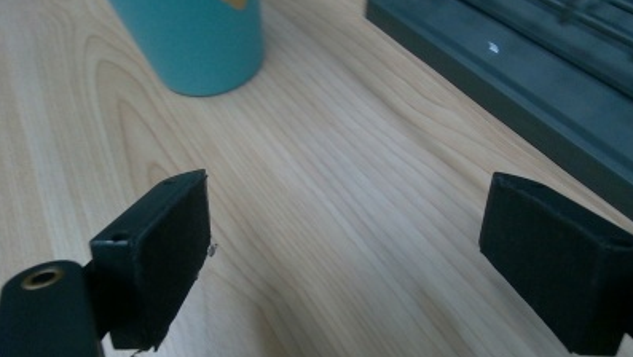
Is the point at x=327, y=295 or the point at x=155, y=295 the nearer one? Answer: The point at x=155, y=295.
The point at x=373, y=209: more than 30 cm from the lens or not? Reply YES or NO. Answer: NO.
Depth order question: does the point at x=463, y=278 come after the point at x=499, y=207 going away from the camera? Reply YES or NO. Answer: YES.
Say the depth of the point at x=389, y=101. [centimetres] A rough figure will do. Answer: Roughly 17 cm.
How far back from the lens is the point at x=8, y=101? [centimetres] A rough figure will do. Answer: Roughly 18 cm.
